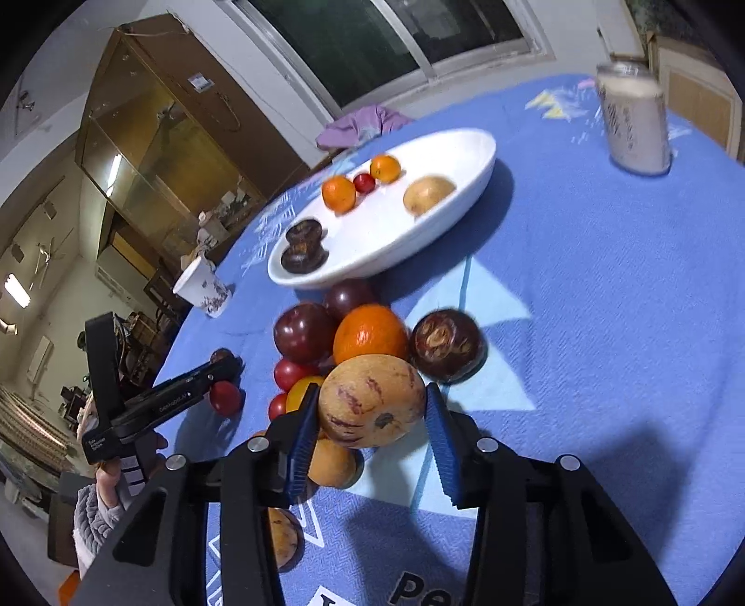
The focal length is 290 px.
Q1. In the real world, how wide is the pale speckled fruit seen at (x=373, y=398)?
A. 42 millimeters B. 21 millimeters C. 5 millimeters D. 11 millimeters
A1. A

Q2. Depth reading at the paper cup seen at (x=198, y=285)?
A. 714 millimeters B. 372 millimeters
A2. B

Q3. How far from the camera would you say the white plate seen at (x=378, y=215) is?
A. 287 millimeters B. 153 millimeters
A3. A

